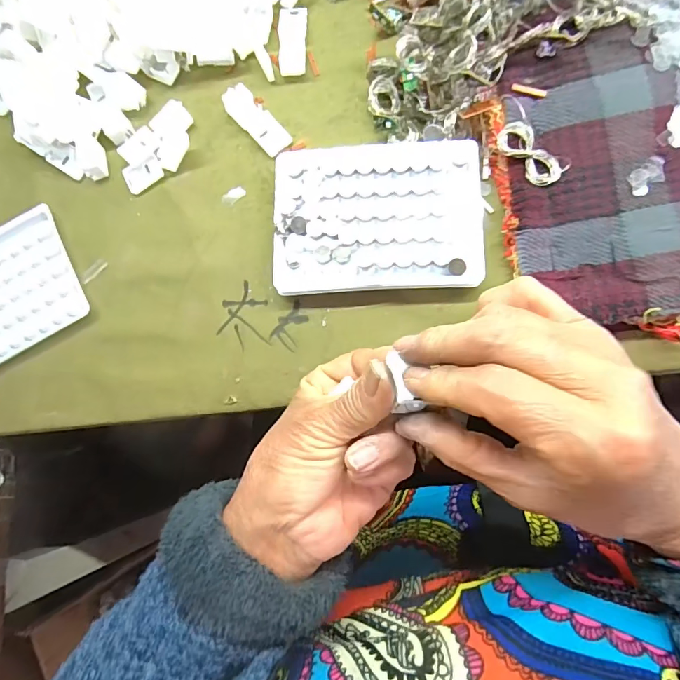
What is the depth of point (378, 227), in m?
0.283
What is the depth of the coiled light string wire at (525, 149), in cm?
28.0
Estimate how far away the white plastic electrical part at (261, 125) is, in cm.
32.1
